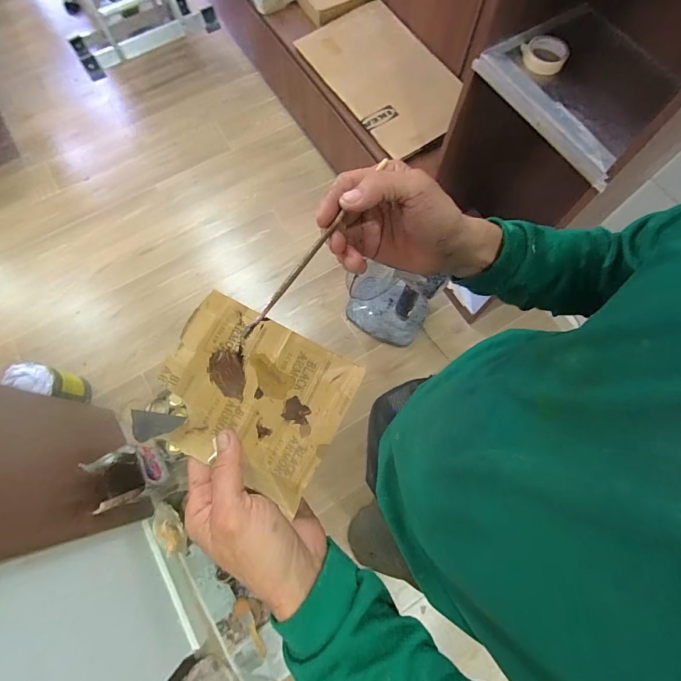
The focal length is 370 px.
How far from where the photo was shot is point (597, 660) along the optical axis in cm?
19.4

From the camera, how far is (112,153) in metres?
1.802

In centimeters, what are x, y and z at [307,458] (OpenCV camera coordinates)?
(-2.3, 8.5, 26.6)

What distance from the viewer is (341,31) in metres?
1.409

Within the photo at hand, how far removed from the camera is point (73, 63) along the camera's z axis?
6.404 ft

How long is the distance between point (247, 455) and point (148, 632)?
1211 millimetres

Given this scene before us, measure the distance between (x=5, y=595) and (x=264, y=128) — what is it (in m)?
1.920

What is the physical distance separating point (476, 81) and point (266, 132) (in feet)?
3.882

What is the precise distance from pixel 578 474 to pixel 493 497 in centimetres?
7.4

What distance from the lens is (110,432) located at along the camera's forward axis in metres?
1.171

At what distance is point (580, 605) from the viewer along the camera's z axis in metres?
0.210

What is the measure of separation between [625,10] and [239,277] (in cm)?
135.2

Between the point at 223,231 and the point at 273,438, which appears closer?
the point at 273,438

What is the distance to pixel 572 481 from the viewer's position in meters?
0.238

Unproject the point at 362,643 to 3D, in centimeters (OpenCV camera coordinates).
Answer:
(1.4, 19.8, 24.3)

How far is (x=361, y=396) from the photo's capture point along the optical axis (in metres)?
1.434

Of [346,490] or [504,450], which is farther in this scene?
[346,490]

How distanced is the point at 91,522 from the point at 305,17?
6.202 feet

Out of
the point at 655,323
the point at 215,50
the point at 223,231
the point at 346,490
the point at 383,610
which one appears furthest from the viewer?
the point at 215,50

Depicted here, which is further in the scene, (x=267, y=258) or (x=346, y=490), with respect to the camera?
(x=267, y=258)

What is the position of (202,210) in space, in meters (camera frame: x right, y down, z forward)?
(-0.622, -0.583, 1.675)

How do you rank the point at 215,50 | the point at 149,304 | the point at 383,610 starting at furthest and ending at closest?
the point at 215,50
the point at 149,304
the point at 383,610

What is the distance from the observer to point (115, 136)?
182.7 centimetres
